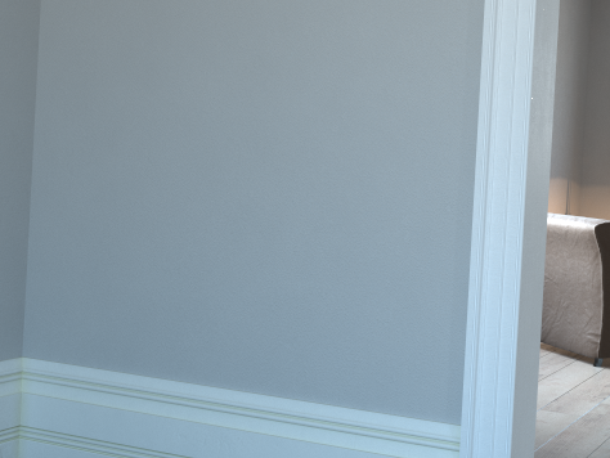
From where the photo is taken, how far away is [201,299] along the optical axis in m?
3.46

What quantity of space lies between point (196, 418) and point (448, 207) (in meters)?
1.01

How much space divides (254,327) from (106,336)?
536 millimetres

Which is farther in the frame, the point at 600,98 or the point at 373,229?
the point at 600,98

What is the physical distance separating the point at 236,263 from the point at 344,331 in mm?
400

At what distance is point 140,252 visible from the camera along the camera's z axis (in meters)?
3.56

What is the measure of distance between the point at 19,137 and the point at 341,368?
1.30m

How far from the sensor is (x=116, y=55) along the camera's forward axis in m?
3.59

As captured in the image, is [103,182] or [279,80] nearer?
[279,80]

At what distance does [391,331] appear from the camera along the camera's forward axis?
3.18 metres

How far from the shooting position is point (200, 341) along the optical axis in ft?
11.4

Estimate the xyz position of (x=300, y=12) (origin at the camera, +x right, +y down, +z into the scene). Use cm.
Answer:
(-1, -63, 328)

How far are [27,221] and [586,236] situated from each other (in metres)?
3.37

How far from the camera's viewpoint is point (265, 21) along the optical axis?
3.33m

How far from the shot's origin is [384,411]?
3.19 metres

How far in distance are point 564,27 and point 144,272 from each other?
6.55 meters

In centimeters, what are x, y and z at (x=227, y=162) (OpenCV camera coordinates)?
(-23, -20, 341)

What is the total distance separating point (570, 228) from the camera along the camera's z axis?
6.23 metres

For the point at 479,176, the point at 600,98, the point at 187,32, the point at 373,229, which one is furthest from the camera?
the point at 600,98

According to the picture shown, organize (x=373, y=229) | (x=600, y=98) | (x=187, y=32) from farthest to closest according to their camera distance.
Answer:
(x=600, y=98), (x=187, y=32), (x=373, y=229)

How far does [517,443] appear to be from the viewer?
3.07 metres

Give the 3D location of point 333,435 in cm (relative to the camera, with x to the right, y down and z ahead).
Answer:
(8, 58, 324)

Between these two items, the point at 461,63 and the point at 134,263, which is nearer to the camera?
the point at 461,63
